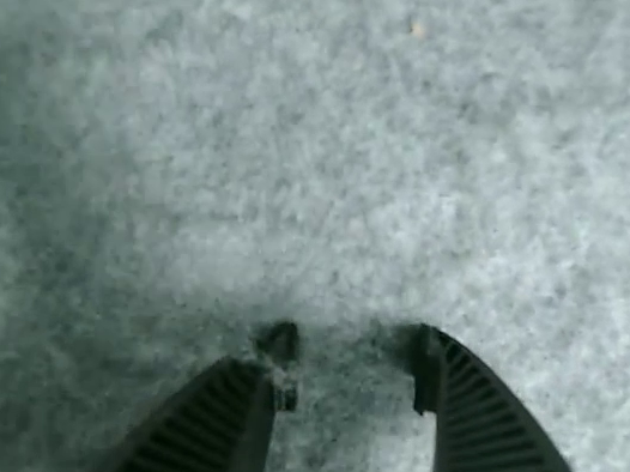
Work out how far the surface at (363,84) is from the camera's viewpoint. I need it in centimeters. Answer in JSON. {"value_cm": 13.4}
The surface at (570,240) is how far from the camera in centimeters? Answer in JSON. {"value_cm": 12.9}
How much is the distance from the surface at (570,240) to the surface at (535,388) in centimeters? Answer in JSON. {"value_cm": 3.7}
